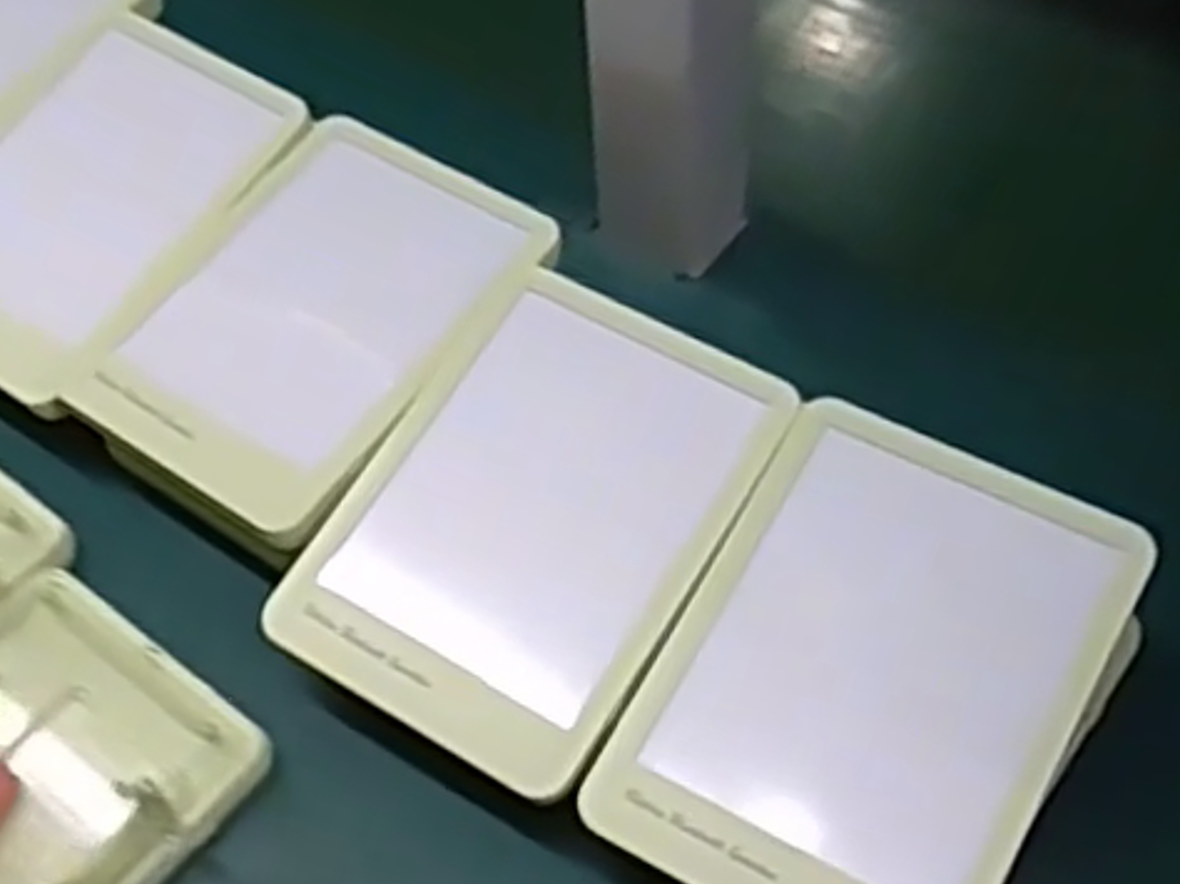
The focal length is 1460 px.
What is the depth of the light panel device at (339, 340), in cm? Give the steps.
Edge pixels: (444, 165), (164, 487)
Real span ~ 13.1 cm
Span in the image = sqrt((444 - 164)**2 + (487 - 165)**2) = 427 px
Depth = focal length * real span / span in the image = 1460 * 13.1 / 427 = 44.8 cm
